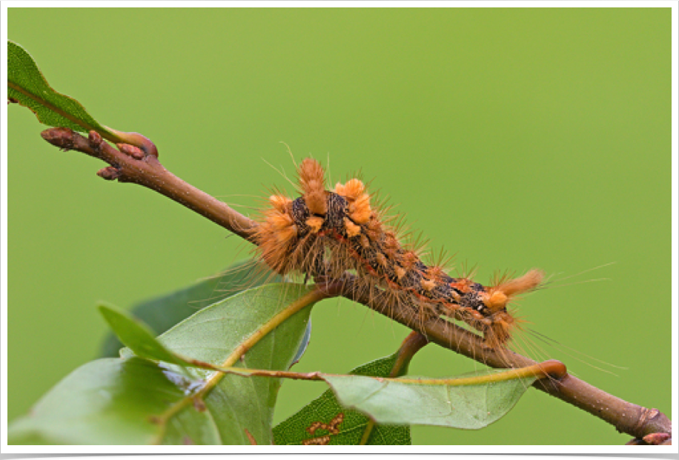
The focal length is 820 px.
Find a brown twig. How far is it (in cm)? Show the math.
Position in the image: (433, 328)
Opposite edges: (46, 132), (668, 439)
Span in pixels = sqrt((668 - 46)^2 + (439 - 132)^2) = 694 px
True span: about 7.5 cm
Depth = focal length * true span / span in pixels = 820 * 7.5 / 694 = 8.9 cm
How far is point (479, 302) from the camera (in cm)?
10.2
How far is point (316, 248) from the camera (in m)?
0.10
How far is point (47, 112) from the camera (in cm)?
8.5
